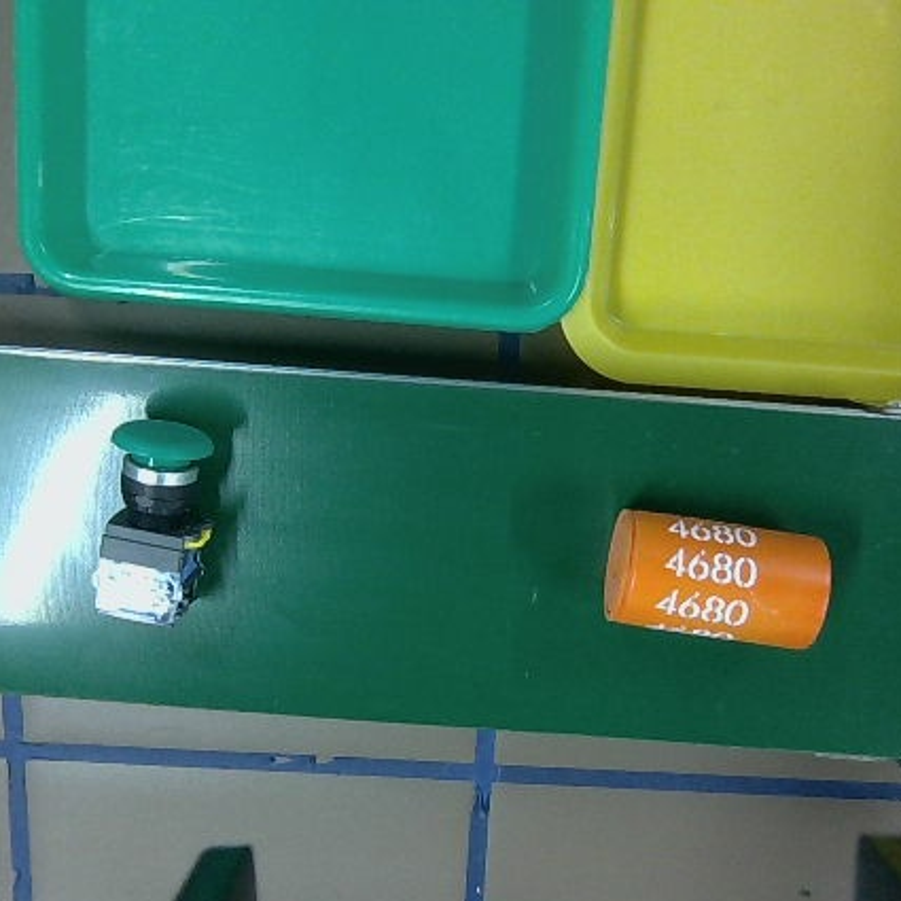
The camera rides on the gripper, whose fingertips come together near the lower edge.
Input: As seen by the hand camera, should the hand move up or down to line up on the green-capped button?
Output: up
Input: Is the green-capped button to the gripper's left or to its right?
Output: left
